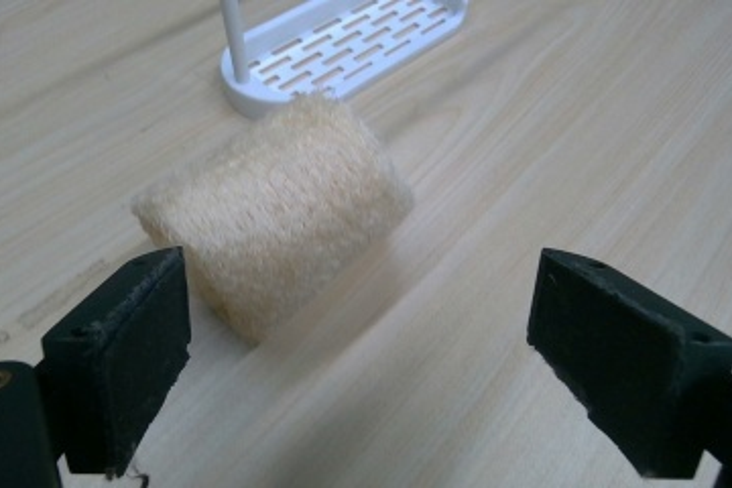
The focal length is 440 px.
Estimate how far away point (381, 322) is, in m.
0.172
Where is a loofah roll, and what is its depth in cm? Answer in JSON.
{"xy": [295, 196], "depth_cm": 13.5}
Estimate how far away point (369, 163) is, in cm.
14.1
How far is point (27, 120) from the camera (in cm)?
23.3
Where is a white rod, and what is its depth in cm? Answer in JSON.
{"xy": [232, 19], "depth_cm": 19.4}
